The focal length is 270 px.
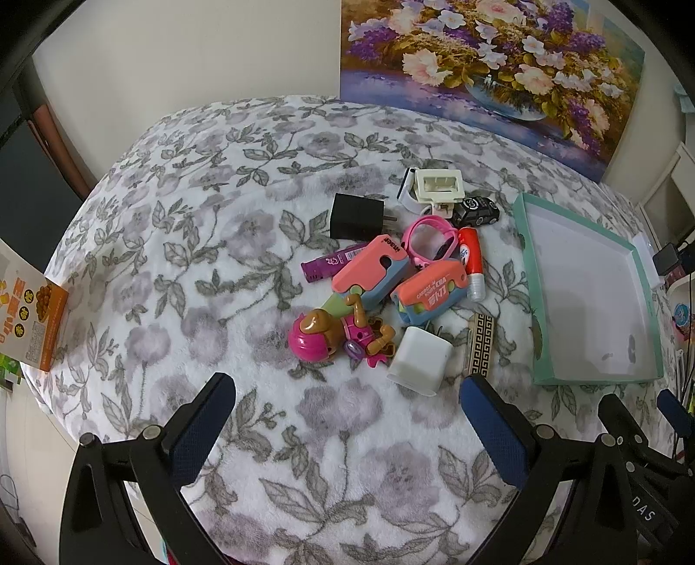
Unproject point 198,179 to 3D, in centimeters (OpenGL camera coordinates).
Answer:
(-21.8, 17.6, -32.2)

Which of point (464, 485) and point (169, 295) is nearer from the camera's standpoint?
point (464, 485)

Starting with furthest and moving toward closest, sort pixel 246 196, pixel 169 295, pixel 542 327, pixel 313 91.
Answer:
pixel 313 91
pixel 246 196
pixel 169 295
pixel 542 327

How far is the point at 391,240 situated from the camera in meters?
0.233

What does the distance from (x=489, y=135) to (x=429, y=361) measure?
44.3cm

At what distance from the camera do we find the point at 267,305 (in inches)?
9.41

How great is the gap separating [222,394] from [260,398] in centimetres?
12.3

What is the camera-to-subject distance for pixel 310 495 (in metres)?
0.170

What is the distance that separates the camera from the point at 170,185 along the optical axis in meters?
0.322

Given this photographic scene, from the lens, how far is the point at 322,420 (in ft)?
0.649

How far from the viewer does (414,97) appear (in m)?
0.374

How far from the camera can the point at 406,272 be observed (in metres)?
0.232

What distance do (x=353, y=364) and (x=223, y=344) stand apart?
0.119 m

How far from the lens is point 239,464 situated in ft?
0.588

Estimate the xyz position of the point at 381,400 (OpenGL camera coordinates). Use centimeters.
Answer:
(2.8, -8.2, -20.5)

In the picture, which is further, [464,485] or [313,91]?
[313,91]

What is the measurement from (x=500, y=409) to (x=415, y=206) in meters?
0.244

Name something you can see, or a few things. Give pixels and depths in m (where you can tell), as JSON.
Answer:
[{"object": "red tube", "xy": [471, 261], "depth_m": 0.235}, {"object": "orange box", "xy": [44, 321]}, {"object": "gold patterned lighter", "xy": [481, 346], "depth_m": 0.207}, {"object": "white charger", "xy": [419, 362], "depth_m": 0.193}, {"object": "black plug", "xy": [357, 216], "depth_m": 0.249}, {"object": "teal-rimmed tray", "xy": [527, 243], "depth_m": 0.247}]
